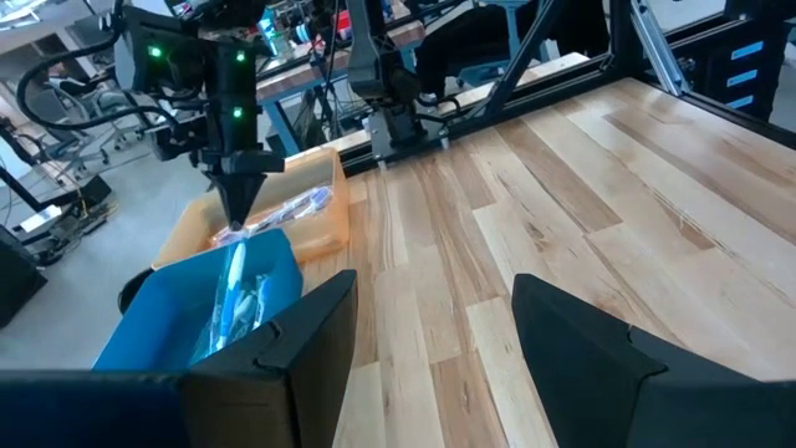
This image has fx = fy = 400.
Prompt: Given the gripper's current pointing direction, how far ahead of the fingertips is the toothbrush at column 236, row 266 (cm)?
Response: 34.4 cm.

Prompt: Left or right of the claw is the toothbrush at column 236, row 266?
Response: Left.

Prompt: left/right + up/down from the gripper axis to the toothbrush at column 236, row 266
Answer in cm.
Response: 20.9 cm to the left; 15.6 cm down.

